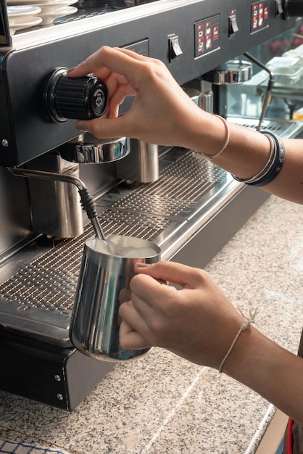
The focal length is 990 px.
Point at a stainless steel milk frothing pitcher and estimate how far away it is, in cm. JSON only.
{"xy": [107, 294], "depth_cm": 92.4}
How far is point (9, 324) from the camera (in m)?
1.124
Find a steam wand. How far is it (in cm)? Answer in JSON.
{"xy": [67, 179], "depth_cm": 105.2}
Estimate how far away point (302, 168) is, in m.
1.062
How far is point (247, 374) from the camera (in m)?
0.855
